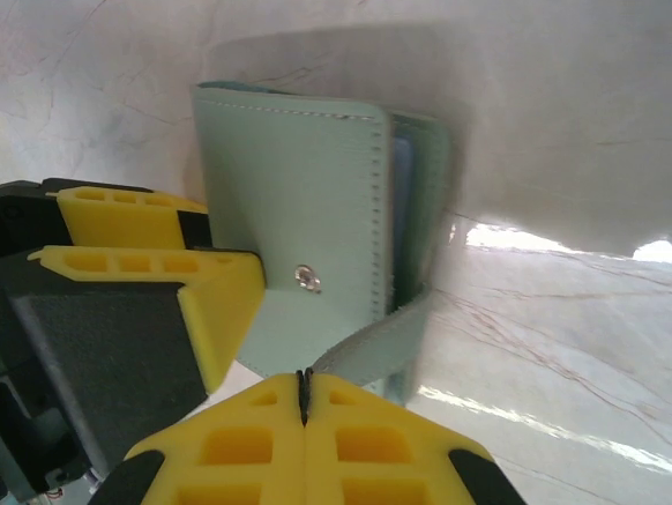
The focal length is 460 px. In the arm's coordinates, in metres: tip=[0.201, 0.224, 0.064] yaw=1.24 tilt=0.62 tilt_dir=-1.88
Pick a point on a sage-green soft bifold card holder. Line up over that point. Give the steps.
Sage-green soft bifold card holder: pixel (323, 186)
Going straight down, the gripper lands at: (359, 338)
Offset right in the image ≈ -0.020 m
Offset up in the image ≈ 0.030 m
Image right, in the arm's axes = (cos(yaw), sin(yaw)) = (cos(1.24), sin(1.24)) = (0.325, 0.946)
Image up, in the arm's axes = (-sin(yaw), cos(yaw)) = (-0.946, 0.325)
Move = offset right × image right + offset up × image up = -0.020 × (0.325, 0.946) + 0.030 × (-0.946, 0.325) = (-0.035, -0.009) m
Target = tip + move = (0.201, 0.224) + (-0.035, -0.009) = (0.166, 0.215) m
Distance to move = √((-0.035)² + (-0.009)²) = 0.036 m
Lined up before moving (within 0.02 m)? 0.036 ≥ 0.02, so no
